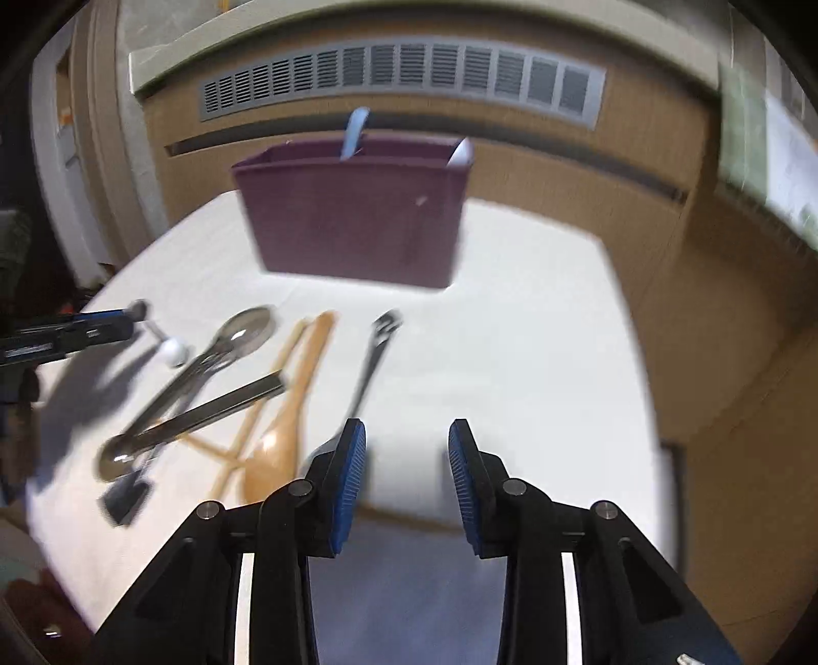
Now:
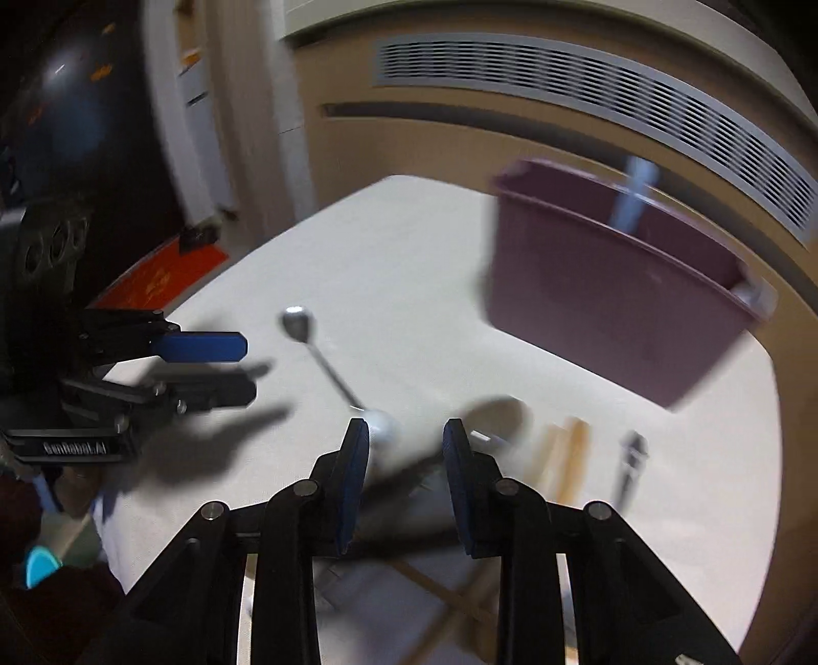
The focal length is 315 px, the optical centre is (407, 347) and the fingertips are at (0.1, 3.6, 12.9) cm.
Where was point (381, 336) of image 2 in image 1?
[187, 300]
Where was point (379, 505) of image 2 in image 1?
[172, 396]
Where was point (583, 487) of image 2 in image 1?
[330, 358]
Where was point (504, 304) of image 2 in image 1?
[267, 249]
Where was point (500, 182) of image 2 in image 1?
[241, 166]
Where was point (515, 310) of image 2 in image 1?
[275, 252]
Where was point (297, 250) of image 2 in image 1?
[140, 267]
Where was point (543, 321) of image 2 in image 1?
[296, 251]
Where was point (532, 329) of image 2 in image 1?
[293, 262]
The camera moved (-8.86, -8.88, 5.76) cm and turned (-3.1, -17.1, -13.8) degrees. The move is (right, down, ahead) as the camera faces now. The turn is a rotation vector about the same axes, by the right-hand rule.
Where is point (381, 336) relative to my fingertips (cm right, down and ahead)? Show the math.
Match in image 1: (187, 300)
Lens distortion: too large to triangulate
Depth by eye ~ 22.8 cm
Right of the camera = (x - centre x) * depth / focal length = (381 - 407) * 22.8 / 315 = -1.9 cm
Down from the camera = (y - centre y) * depth / focal length = (336 - 347) * 22.8 / 315 = -0.8 cm
From the fingertips = (right, down, depth) - fingertips = (-1.9, -0.8, 22.8) - (0.1, 3.6, 12.9) = (-2.0, -4.4, 9.9) cm
Between the fingers? no
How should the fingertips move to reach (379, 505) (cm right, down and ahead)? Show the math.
Match in image 1: (172, 396)
Lens distortion: too large to triangulate
Depth by eye ~ 15.2 cm
Right of the camera ~ -1.5 cm
Down from the camera ~ 8.4 cm
From the fingertips = (right, down, depth) - fingertips = (-1.5, 8.4, 15.2) - (0.1, 3.6, 12.9) = (-1.6, 4.8, 2.3) cm
Between the fingers? no
